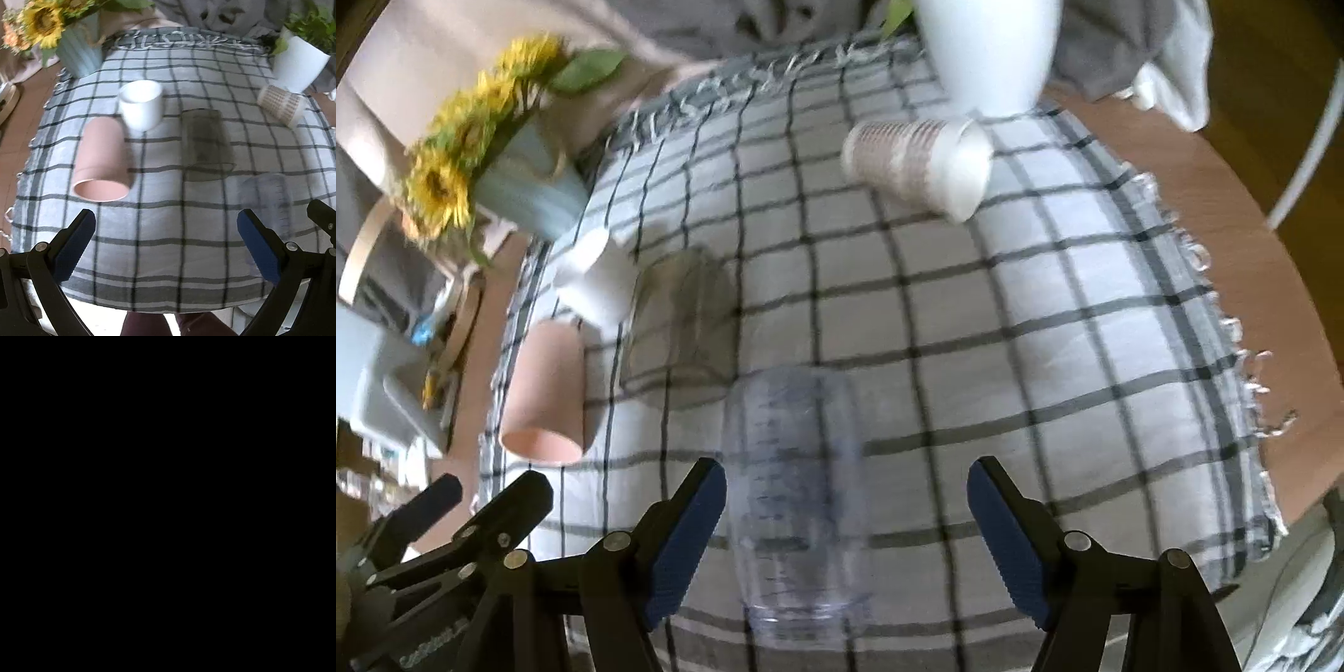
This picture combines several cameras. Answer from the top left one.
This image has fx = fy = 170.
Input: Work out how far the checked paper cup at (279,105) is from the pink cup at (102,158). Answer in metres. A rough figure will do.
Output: 0.31 metres
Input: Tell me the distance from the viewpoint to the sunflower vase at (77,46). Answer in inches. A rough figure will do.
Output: 11 inches
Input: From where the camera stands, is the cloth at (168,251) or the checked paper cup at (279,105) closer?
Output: The cloth
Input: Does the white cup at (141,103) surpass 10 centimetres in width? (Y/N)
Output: N
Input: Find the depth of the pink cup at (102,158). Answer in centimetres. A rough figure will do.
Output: 19 centimetres
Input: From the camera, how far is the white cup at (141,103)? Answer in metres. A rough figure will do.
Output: 0.22 metres
